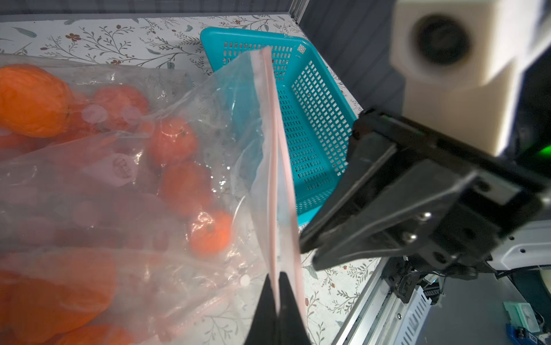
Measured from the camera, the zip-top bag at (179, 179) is 253 millimeters away.
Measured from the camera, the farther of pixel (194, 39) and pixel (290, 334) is pixel (194, 39).
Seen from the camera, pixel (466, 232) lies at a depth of 113 millimeters.
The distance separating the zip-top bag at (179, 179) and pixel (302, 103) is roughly 356 millimeters.
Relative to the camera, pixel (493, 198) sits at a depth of 98 millimeters.
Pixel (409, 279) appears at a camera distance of 409 millimeters.
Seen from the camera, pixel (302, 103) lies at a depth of 496 millimeters.
